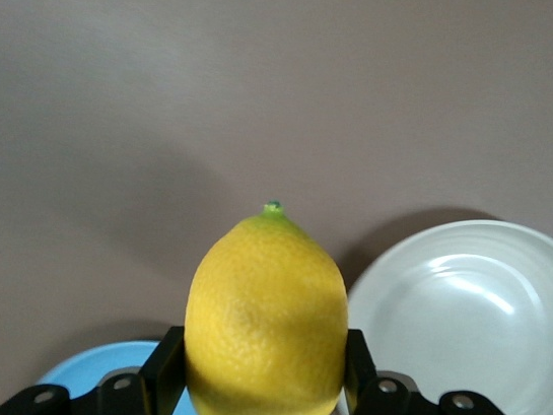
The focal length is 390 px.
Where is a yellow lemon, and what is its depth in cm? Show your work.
Pixel: (268, 306)
Endpoints: (185, 325), (346, 325)
Apparent size = 346 - 185 = 161 px
Physical size: about 5.8 cm
Distance = focal length * physical size / apparent size = 390 * 5.8 / 161 = 14.0 cm
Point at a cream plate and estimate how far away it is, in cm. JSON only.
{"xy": [482, 306], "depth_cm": 29.1}
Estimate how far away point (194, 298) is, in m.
0.142
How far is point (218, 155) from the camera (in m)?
0.281
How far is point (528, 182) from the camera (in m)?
0.286
